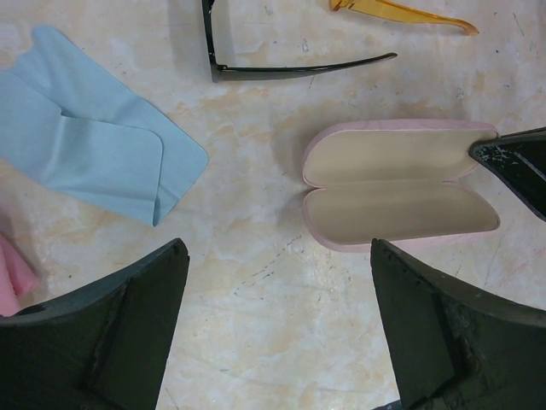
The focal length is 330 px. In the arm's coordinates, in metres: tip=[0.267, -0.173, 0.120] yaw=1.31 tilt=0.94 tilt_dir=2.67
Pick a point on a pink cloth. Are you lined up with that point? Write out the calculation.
Pink cloth: pixel (18, 279)
Spot straight below the gripper: (242, 236)
Offset right in the picture: about -0.141 m
Offset up in the picture: about -0.023 m
Picture right, in the arm's axes = (cos(yaw), sin(yaw)) = (cos(1.31), sin(1.31)) = (0.258, 0.966)
Picture up, in the arm's axes = (-sin(yaw), cos(yaw)) = (-0.966, 0.258)
Move = offset right * picture right + offset up * picture up = -0.141 * (0.258, 0.966) + (-0.023) * (-0.966, 0.258) = (-0.014, -0.142) m
Goal = tip + move = (0.267, -0.173) + (-0.014, -0.142) = (0.253, -0.315) m
Length of the move = sqrt((-0.014)^2 + (-0.142)^2) = 0.143 m
Lined up (within 0.02 m)? 0.143 >= 0.02, so no
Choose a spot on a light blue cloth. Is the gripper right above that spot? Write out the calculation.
Light blue cloth: pixel (82, 136)
Spot straight below the gripper: (242, 236)
Offset right in the picture: about -0.105 m
Offset up in the picture: about 0.066 m
Picture right, in the arm's axes = (cos(yaw), sin(yaw)) = (cos(1.31), sin(1.31)) = (0.258, 0.966)
Picture up, in the arm's axes = (-sin(yaw), cos(yaw)) = (-0.966, 0.258)
Move = offset right * picture right + offset up * picture up = -0.105 * (0.258, 0.966) + 0.066 * (-0.966, 0.258) = (-0.091, -0.084) m
Goal = tip + move = (0.267, -0.173) + (-0.091, -0.084) = (0.176, -0.257) m
Length of the move = sqrt((-0.091)^2 + (-0.084)^2) = 0.124 m
Lined up (within 0.02 m)? 0.124 >= 0.02, so no
